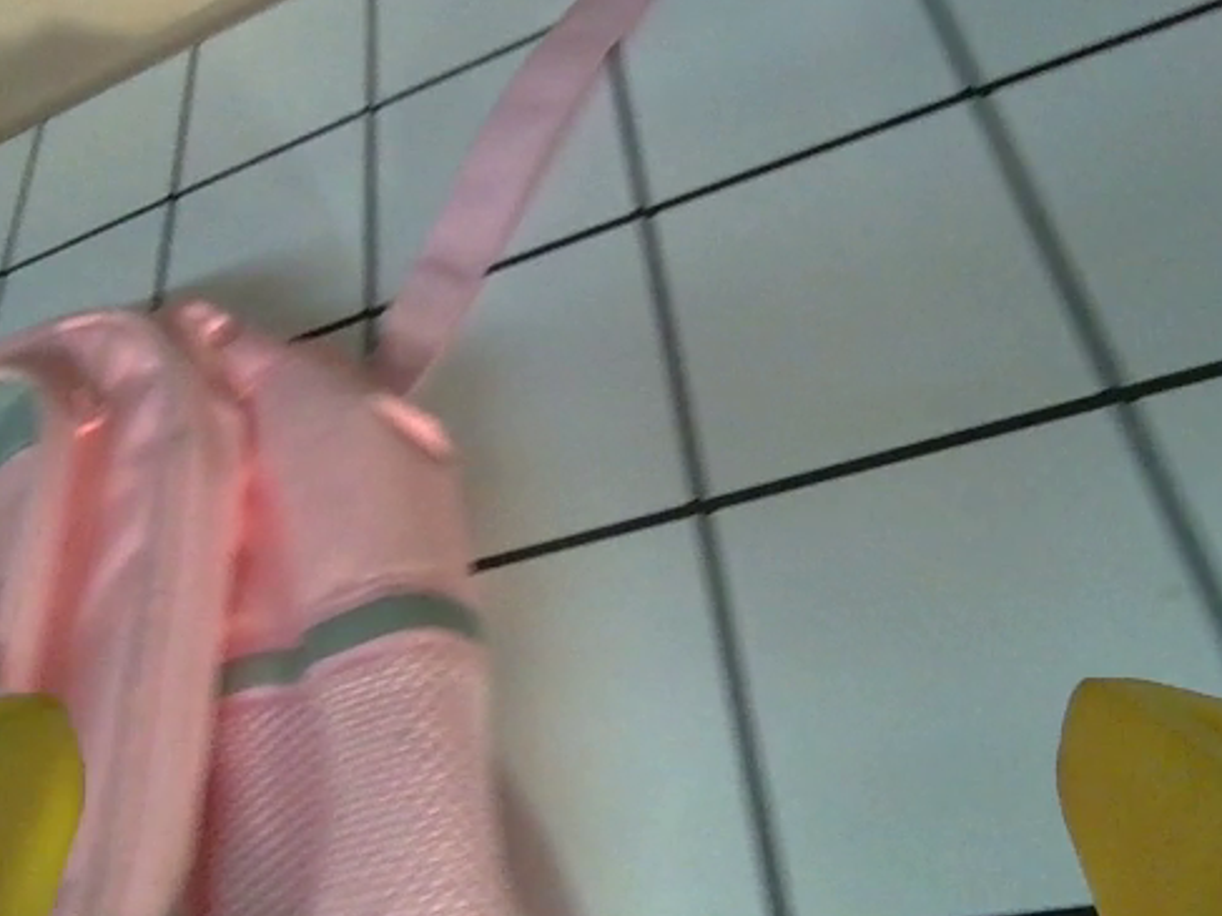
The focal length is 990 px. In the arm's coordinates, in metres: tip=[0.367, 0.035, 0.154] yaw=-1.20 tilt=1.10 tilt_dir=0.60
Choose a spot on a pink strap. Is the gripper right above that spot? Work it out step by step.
Pink strap: at (520, 139)
Spot straight below the gripper: (845, 892)
Gap right in the image ≈ -0.067 m
Gap up in the image ≈ 0.232 m
Image right, in the arm's axes = (cos(yaw), sin(yaw)) = (cos(-1.20), sin(-1.20)) = (0.362, -0.932)
Image up, in the arm's axes = (-sin(yaw), cos(yaw)) = (0.932, 0.362)
Move = gap right * image right + gap up * image up = -0.067 * (0.362, -0.932) + 0.232 * (0.932, 0.362) = (0.192, 0.146) m
Goal = tip + move = (0.367, 0.035) + (0.192, 0.146) = (0.559, 0.181) m
Distance to move = sqrt(0.192^2 + 0.146^2) = 0.241 m
Lined up (within 0.02 m)? 0.241 >= 0.02, so no
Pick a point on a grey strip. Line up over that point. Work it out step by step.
Grey strip: at (415, 611)
Spot straight below the gripper: (845, 892)
Gap right in the image ≈ -0.079 m
Gap up in the image ≈ 0.058 m
Image right, in the arm's axes = (cos(yaw), sin(yaw)) = (cos(-1.20), sin(-1.20)) = (0.362, -0.932)
Image up, in the arm's axes = (-sin(yaw), cos(yaw)) = (0.932, 0.362)
Move = gap right * image right + gap up * image up = -0.079 * (0.362, -0.932) + 0.058 * (0.932, 0.362) = (0.025, 0.095) m
Goal = tip + move = (0.367, 0.035) + (0.025, 0.095) = (0.392, 0.130) m
Distance to move = sqrt(0.025^2 + 0.095^2) = 0.098 m
Lined up before the move (within 0.02 m)? 0.098 >= 0.02, so no
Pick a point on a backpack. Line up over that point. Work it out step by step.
Backpack: at (179, 523)
Spot straight below the gripper: (845, 892)
Gap right in the image ≈ -0.140 m
Gap up in the image ≈ 0.084 m
Image right, in the arm's axes = (cos(yaw), sin(yaw)) = (cos(-1.20), sin(-1.20)) = (0.362, -0.932)
Image up, in the arm's axes = (-sin(yaw), cos(yaw)) = (0.932, 0.362)
Move = gap right * image right + gap up * image up = -0.140 * (0.362, -0.932) + 0.084 * (0.932, 0.362) = (0.028, 0.161) m
Goal = tip + move = (0.367, 0.035) + (0.028, 0.161) = (0.395, 0.196) m
Distance to move = sqrt(0.028^2 + 0.161^2) = 0.163 m
Lined up before the move (within 0.02 m)? 0.163 >= 0.02, so no
